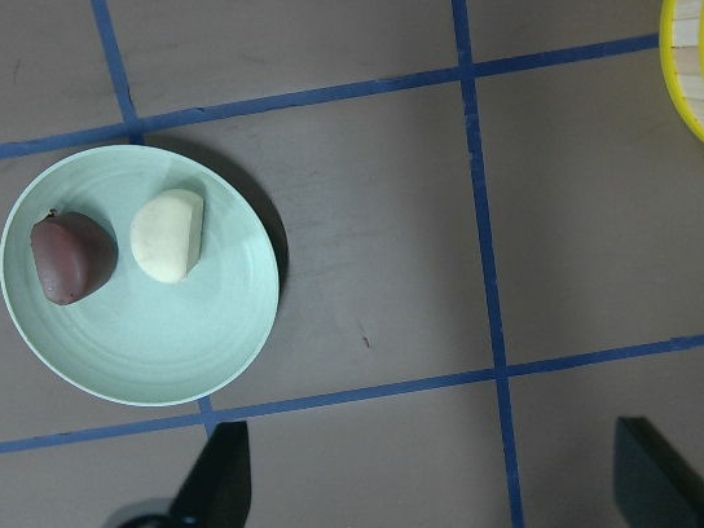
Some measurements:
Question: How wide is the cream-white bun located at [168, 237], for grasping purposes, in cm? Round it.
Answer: 5cm.

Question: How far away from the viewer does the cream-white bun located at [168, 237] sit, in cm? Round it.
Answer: 40cm.

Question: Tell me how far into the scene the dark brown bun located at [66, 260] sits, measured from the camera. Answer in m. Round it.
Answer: 0.41m.

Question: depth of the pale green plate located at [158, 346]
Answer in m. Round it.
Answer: 0.46m.

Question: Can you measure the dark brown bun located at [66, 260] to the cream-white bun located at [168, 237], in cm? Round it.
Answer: 7cm.

